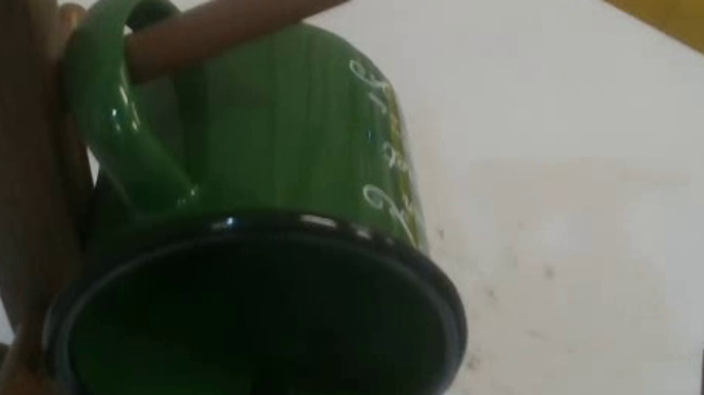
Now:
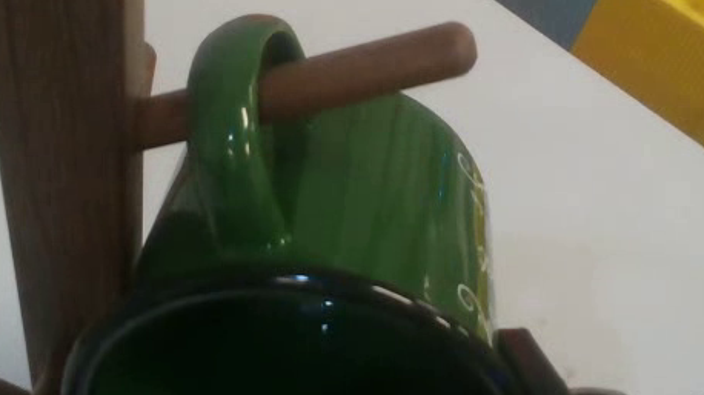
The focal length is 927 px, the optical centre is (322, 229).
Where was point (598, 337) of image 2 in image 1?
[576, 236]
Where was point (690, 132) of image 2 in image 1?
[663, 24]
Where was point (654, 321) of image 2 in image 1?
[629, 214]
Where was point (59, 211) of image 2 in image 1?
[4, 175]
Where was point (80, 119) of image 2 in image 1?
[6, 86]
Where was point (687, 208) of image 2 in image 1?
[655, 99]
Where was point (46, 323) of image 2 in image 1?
[16, 281]
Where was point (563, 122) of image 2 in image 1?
[525, 30]
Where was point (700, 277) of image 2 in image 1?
[671, 165]
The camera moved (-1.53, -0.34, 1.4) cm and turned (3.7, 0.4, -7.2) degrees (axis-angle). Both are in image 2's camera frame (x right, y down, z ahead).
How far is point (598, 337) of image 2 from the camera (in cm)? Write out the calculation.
Match in image 1: (576, 236)
Lens distortion: small
With the camera's turn undone = (576, 236) rotated by (-3.7, -0.4, 7.2) degrees = (563, 327)
Parallax in x = 563 - 598 = -35 px
Pixels from centre = 563 - 322 = 241 px
Depth = (focal length * move right - pixels from centre * move ahead) / parallax = (927 * (-1.53) - 241 * 1.4) / (-35) = (-1418.31 - 337.4) / (-35) = -1755.71 / (-35) = 50.2 cm
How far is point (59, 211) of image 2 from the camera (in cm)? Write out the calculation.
Match in image 1: (4, 175)
Lens distortion: small
With the camera's turn undone = (4, 175) rotated by (-3.7, -0.4, 7.2) degrees = (3, 195)
Parallax in x = 3 - 59 = -56 px
Pixels from centre = 3 - 322 = -319 px
Depth = (focal length * move right - pixels from centre * move ahead) / parallax = (927 * (-1.53) - (-319) * 1.4) / (-56) = (-1418.31 - (-446.6)) / (-56) = -971.71 / (-56) = 17.4 cm
